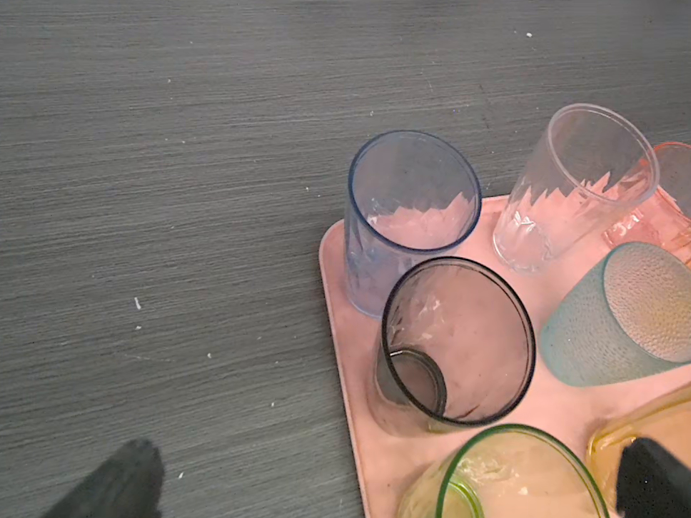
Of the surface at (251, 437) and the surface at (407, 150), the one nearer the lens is the surface at (407, 150).
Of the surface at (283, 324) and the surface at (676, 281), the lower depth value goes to the surface at (676, 281).
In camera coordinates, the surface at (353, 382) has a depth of 38 centimeters.
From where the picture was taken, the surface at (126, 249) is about 40 centimeters away.
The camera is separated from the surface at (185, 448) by 35 centimeters.
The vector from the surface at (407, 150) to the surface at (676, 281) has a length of 20 centimeters.
